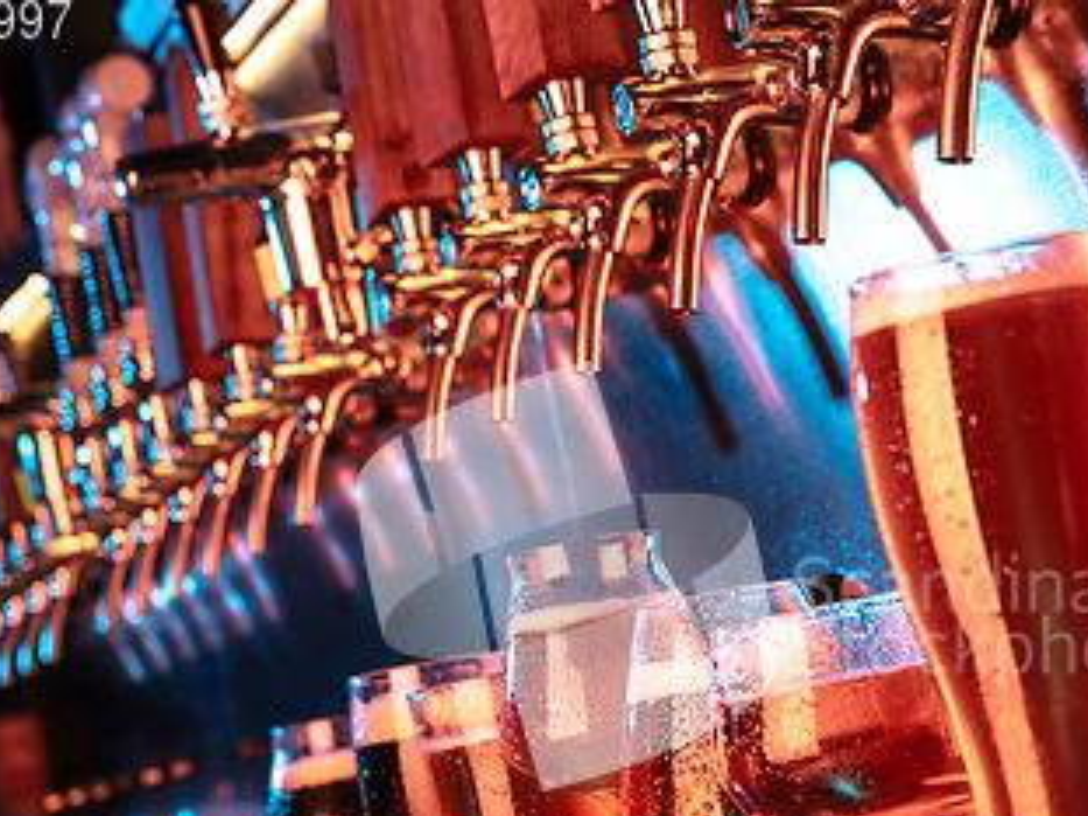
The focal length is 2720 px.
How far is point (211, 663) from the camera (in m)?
1.77
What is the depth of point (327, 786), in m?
1.18
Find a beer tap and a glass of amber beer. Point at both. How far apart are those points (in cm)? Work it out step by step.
Beer tap: at (232, 278), depth: about 140.3 cm
Glass of amber beer: at (1047, 625), depth: about 74.6 cm
Offset in the image plane: about 38.7 cm
Depth offset = 140.3 - 74.6 = 65.7 cm
Total distance = sqrt(offset in the image plane^2 + depth offset^2) = sqrt(38.7^2 + 65.7^2) = 76.3 cm
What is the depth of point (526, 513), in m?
1.32
